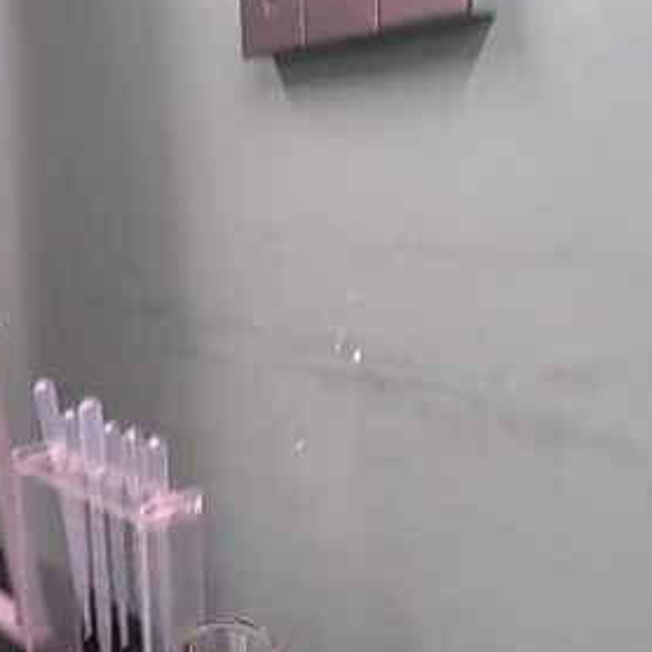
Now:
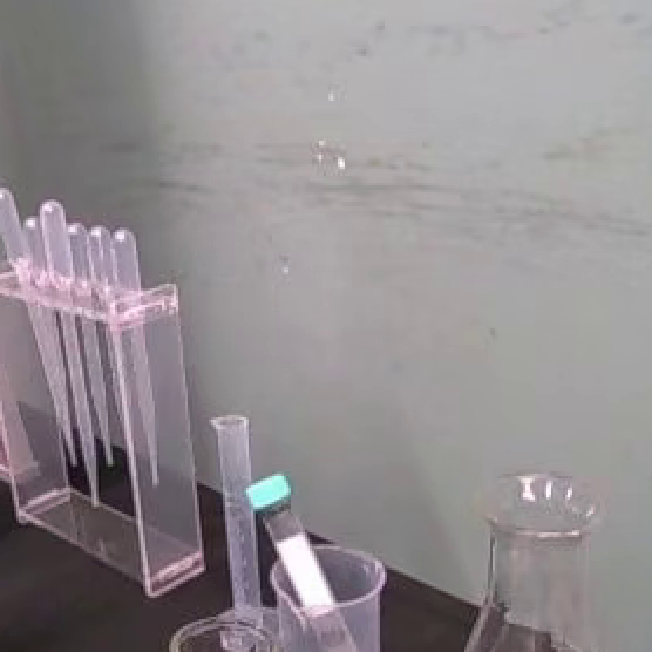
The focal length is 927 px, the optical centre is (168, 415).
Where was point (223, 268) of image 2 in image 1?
[240, 437]
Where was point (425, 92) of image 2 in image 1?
[439, 302]
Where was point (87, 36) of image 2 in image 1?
[126, 210]
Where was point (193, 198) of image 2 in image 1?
[215, 368]
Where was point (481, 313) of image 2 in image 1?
[485, 509]
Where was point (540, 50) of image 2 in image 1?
[545, 279]
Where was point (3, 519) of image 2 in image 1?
out of view
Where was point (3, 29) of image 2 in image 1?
[47, 193]
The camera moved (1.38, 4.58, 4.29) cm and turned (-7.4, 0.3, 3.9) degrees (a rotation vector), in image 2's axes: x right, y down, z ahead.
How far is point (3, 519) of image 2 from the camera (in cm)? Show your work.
In image 1: out of view, so can't triangulate
Estimated depth ~ 70.0 cm
